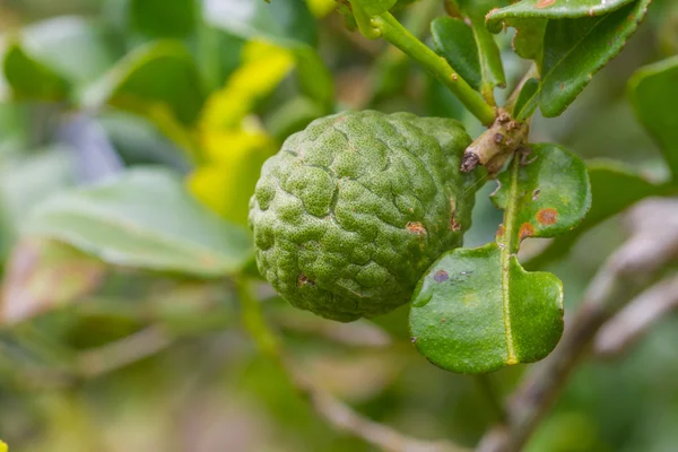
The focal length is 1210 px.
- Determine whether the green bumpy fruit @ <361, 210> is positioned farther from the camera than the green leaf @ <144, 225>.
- No.
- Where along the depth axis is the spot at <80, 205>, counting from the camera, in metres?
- The distance between the lens and the spot at <80, 205> is 0.412 m.
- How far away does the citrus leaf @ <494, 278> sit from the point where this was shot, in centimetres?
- The camera is separated from the citrus leaf @ <494, 278> by 27.3 cm.
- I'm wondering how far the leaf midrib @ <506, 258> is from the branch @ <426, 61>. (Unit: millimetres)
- The straight-line distance between the branch @ <426, 61> and the leaf midrib @ <506, 258> is 49 mm.
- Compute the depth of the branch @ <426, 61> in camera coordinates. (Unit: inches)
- From the viewpoint of this photo, the branch @ <426, 61> is 10.9 in away.
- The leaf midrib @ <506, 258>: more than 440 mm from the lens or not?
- No.
